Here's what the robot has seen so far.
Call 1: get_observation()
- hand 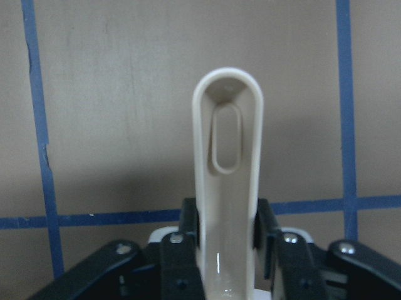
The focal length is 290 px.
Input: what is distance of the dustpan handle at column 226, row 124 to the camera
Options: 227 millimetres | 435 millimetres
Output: 227 millimetres
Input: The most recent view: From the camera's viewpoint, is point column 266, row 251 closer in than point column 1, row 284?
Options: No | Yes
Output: Yes
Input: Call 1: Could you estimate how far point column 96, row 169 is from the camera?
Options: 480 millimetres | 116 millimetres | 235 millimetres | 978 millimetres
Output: 235 millimetres
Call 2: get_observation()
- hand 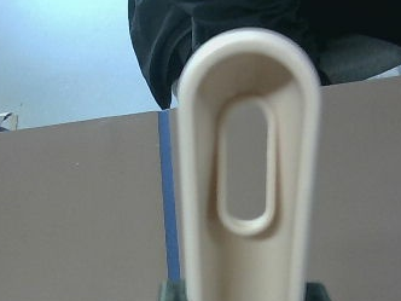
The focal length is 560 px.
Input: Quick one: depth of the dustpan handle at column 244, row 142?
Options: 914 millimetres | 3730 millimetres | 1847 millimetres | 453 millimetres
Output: 453 millimetres
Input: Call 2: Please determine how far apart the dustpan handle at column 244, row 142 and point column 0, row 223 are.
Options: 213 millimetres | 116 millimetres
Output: 213 millimetres
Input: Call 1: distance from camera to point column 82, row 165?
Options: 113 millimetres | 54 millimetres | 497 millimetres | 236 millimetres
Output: 236 millimetres
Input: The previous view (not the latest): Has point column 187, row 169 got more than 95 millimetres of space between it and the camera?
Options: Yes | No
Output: Yes
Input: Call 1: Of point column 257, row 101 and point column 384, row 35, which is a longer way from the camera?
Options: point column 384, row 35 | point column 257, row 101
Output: point column 384, row 35
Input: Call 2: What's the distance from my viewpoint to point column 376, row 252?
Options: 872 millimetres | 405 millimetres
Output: 405 millimetres
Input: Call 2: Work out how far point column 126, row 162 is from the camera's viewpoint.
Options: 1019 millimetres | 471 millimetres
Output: 471 millimetres
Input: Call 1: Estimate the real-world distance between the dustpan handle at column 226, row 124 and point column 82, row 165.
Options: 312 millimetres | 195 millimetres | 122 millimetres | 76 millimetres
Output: 122 millimetres
